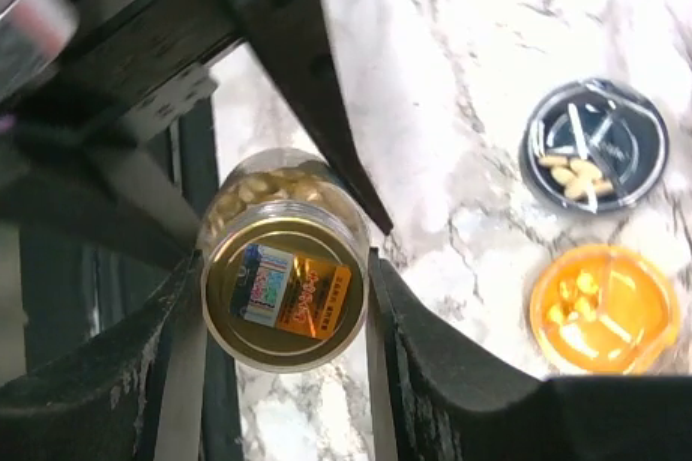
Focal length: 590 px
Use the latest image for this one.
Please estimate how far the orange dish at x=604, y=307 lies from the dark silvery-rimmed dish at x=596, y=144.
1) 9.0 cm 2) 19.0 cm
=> 1
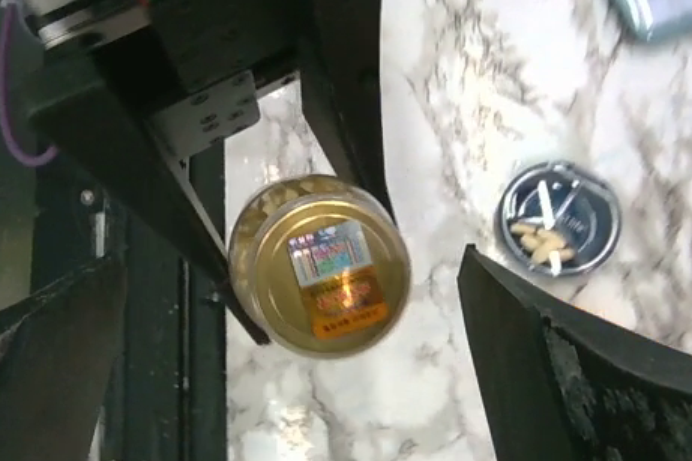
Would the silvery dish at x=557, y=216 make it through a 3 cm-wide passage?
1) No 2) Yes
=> 1
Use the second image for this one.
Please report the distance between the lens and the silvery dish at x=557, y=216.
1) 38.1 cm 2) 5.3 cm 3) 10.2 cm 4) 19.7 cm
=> 1
